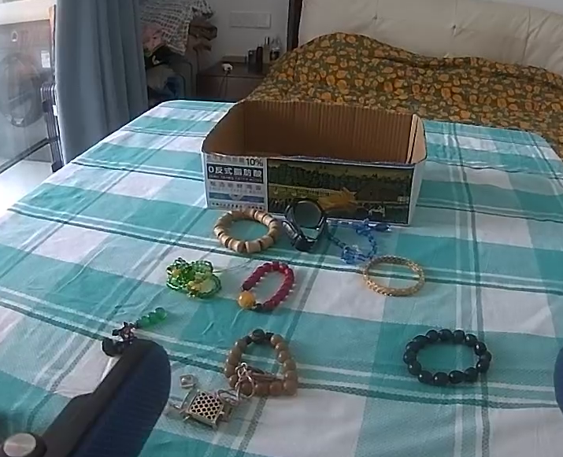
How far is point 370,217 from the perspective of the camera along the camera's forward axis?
60.9 cm

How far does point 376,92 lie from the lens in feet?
7.156

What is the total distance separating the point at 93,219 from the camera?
615 mm

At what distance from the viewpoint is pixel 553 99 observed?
82.06 inches

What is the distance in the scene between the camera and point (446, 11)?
2279mm

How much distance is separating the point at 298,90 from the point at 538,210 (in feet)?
5.671

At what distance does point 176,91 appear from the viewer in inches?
101.01

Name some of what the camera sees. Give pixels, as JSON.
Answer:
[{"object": "dark bracelet", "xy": [446, 355]}]

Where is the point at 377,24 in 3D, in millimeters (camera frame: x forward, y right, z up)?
(2390, 490, 1090)

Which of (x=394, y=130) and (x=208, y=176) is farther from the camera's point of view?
(x=394, y=130)

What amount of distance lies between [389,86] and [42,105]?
70.67 inches

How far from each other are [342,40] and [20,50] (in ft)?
6.081

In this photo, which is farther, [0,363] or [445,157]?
[445,157]

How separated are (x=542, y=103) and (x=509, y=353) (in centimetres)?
211.7

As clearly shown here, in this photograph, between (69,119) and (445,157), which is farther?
(69,119)

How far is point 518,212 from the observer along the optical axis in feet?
2.072

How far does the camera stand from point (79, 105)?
6.478 ft

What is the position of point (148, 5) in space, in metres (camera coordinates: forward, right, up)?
(2.569, -0.826, 1.288)
